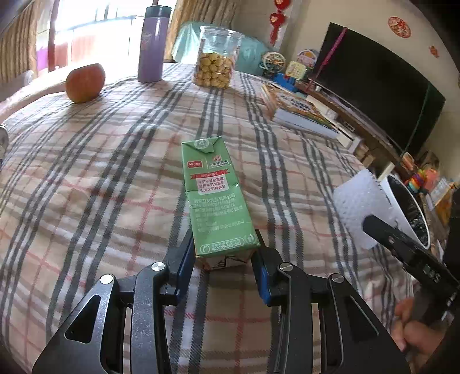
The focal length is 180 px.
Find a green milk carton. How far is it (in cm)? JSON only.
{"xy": [224, 234], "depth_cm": 8.7}
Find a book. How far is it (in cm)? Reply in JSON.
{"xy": [288, 109], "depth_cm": 30.1}
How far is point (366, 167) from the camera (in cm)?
107.7
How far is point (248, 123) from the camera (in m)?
0.260
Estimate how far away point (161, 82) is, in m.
0.342
